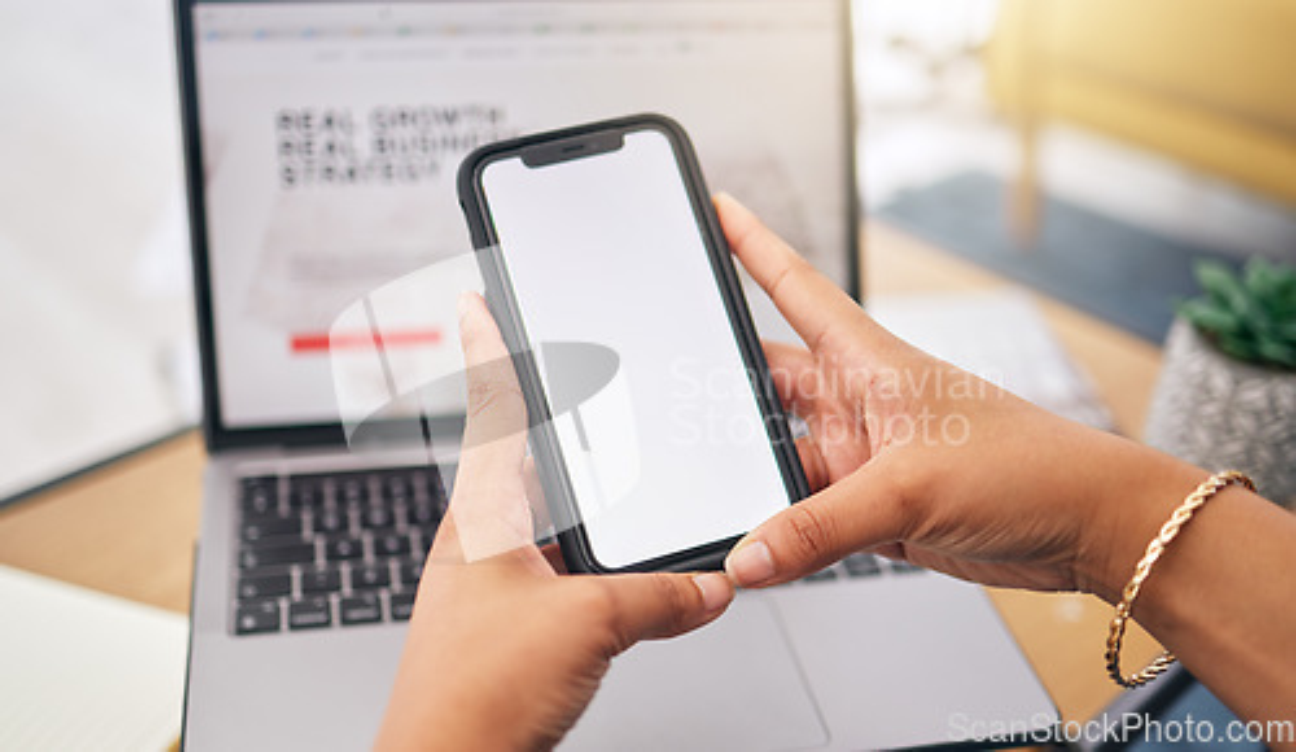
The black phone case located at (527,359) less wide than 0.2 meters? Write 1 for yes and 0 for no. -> 1
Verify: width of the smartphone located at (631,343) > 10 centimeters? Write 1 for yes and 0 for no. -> 0
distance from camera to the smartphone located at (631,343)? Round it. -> 50 centimeters.
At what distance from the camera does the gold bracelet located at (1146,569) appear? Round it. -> 47 centimeters.
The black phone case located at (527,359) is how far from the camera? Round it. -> 48 centimeters.
